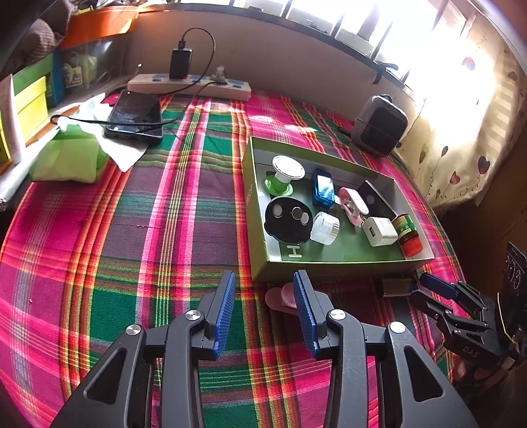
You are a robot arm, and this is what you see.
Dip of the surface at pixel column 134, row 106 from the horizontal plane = 20 deg
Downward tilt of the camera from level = 47 deg
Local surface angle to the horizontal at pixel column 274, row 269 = 89 deg
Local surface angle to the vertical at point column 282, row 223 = 60 deg
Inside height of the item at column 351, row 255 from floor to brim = 3.6 cm
